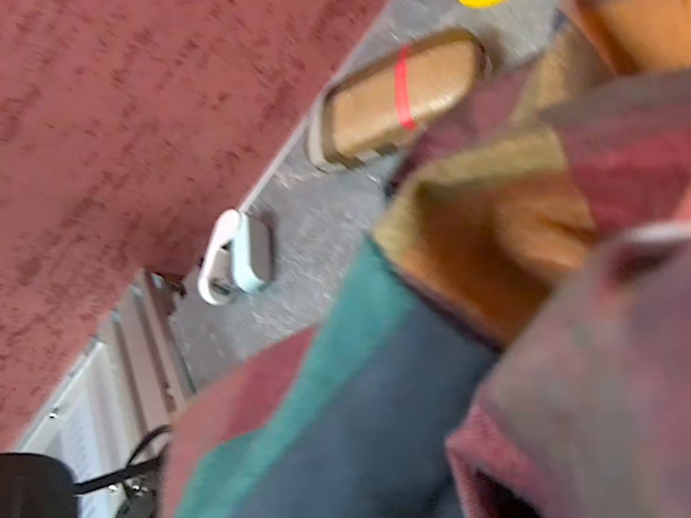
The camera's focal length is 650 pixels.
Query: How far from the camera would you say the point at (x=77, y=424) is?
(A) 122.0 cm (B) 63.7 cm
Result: (B) 63.7 cm
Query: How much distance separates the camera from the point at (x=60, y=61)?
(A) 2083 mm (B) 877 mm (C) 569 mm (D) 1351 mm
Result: (C) 569 mm
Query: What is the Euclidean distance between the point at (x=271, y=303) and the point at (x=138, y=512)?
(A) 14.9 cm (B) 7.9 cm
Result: (A) 14.9 cm
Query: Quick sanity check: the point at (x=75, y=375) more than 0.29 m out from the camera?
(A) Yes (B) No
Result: (A) Yes
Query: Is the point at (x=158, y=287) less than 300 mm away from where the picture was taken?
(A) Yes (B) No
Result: (B) No
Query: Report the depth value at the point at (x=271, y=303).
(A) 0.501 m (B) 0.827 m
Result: (A) 0.501 m
